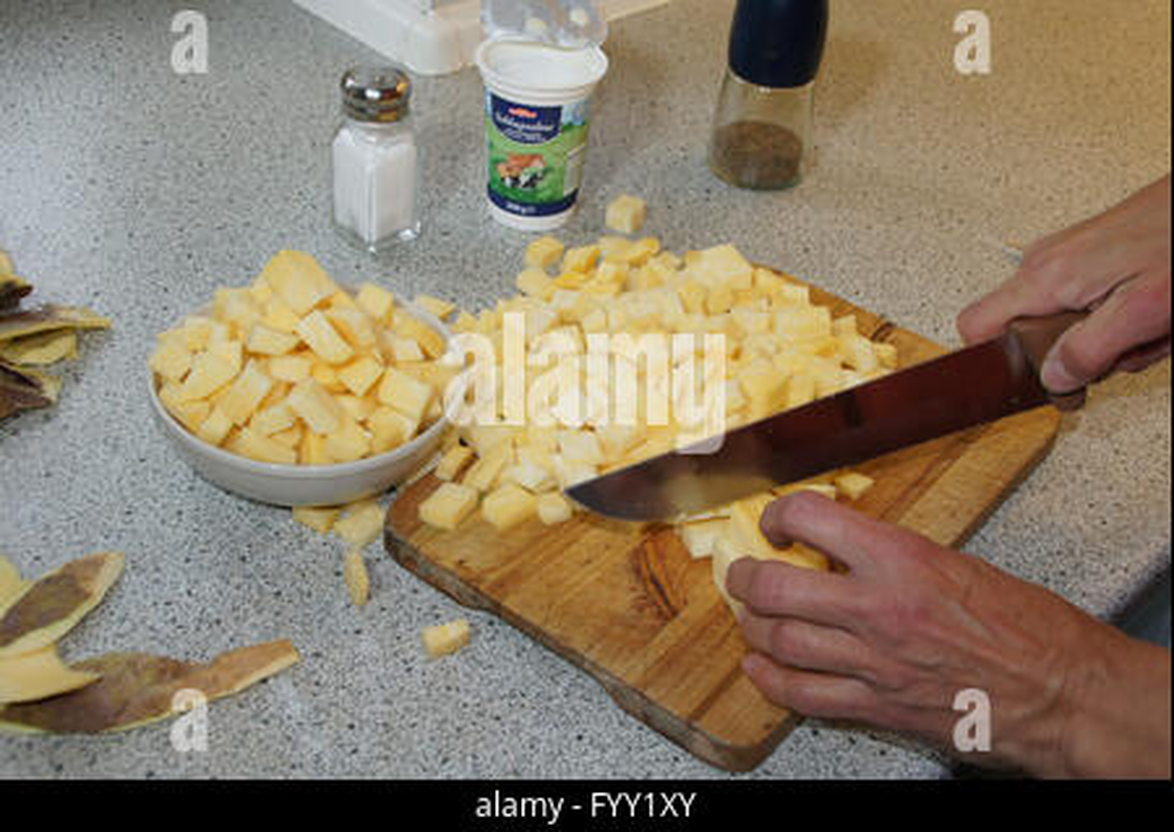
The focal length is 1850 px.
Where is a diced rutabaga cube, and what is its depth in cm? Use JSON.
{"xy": [298, 280], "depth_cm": 90.5}
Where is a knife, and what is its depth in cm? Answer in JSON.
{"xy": [843, 429], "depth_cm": 89.1}
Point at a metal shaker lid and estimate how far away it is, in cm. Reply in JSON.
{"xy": [376, 95], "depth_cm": 100.8}
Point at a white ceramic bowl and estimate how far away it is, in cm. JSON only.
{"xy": [303, 473], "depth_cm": 86.8}
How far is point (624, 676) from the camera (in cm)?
83.9
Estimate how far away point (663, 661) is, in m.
0.848
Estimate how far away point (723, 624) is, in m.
0.866
